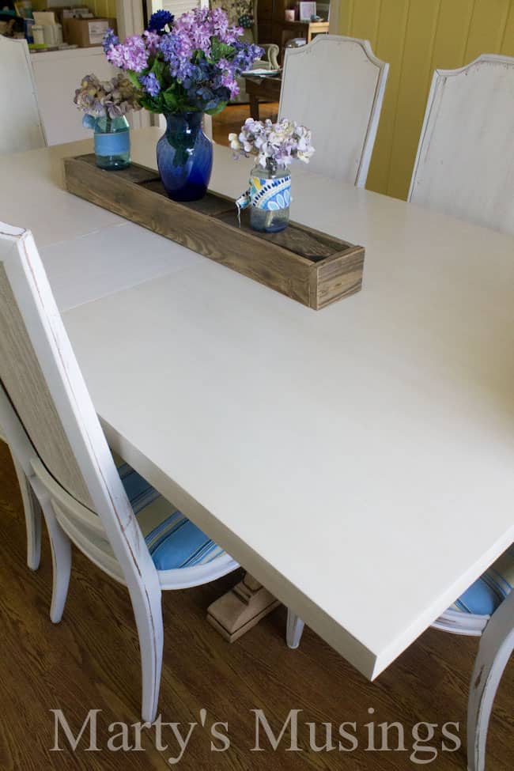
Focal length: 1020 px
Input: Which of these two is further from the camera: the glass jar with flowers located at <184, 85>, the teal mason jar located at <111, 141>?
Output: teal mason jar
